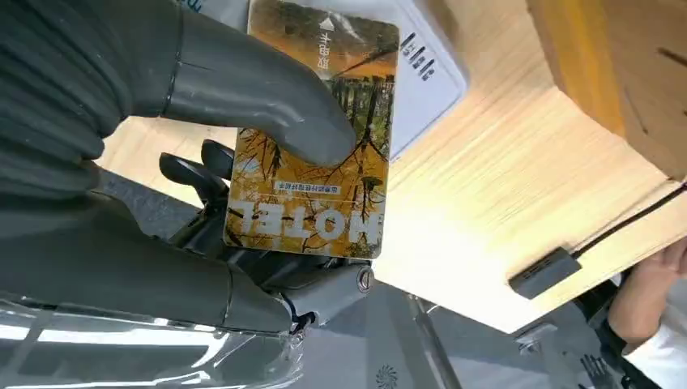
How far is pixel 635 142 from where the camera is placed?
19.0 cm

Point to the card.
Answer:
[304,212]

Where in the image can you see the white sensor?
(421, 73)

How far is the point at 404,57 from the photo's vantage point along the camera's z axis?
157 mm

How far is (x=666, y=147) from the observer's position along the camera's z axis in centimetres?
16.2
